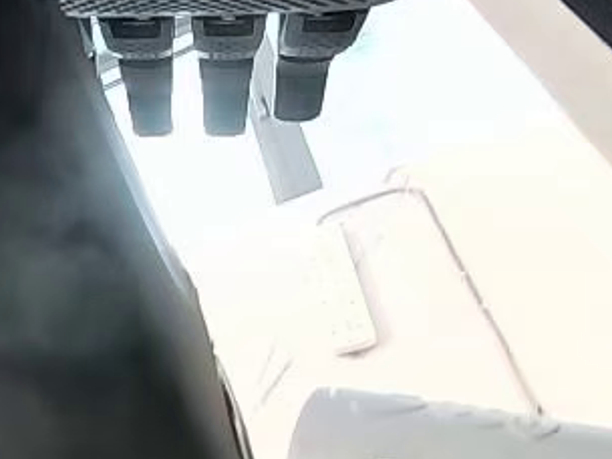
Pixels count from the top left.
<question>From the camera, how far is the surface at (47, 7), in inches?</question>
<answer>About 2 inches.</answer>
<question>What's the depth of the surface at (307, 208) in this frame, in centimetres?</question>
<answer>About 107 centimetres.</answer>
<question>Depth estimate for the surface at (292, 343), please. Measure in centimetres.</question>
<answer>About 93 centimetres.</answer>
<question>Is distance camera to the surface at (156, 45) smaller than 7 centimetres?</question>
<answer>No.</answer>
